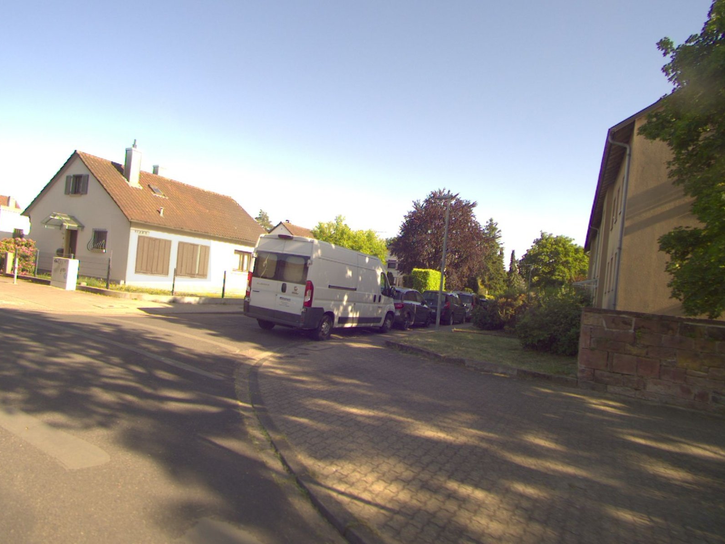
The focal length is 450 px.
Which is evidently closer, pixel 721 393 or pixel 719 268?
pixel 721 393

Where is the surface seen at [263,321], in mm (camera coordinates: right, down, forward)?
(-2474, 1183, 11071)

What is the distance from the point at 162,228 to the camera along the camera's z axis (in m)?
21.1

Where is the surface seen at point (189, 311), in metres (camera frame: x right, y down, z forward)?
(-5.83, 1.27, 14.80)

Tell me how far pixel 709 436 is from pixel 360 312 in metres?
8.36

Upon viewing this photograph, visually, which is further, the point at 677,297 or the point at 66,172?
the point at 66,172

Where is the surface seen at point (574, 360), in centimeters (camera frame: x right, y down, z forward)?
(457, 184, 977)

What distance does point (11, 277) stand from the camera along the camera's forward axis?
18.3m

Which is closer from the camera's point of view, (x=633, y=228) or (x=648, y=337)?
(x=648, y=337)

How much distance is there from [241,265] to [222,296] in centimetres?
498

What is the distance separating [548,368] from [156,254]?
18.3 meters

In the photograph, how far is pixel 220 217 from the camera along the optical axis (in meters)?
26.4

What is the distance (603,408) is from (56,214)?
25215mm

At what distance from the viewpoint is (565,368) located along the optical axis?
8.73m

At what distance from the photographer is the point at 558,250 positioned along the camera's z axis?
55.5m

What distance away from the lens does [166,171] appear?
27.1m

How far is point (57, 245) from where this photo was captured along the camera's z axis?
72.8 feet

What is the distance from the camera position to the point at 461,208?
50.3 meters

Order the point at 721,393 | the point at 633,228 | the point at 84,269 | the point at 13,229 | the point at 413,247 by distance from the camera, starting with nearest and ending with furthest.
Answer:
the point at 721,393 < the point at 633,228 < the point at 84,269 < the point at 13,229 < the point at 413,247

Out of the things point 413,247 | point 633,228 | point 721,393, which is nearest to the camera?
point 721,393

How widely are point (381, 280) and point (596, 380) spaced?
23.6 feet

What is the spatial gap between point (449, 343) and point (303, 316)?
12.0ft

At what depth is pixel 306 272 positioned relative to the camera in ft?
34.9
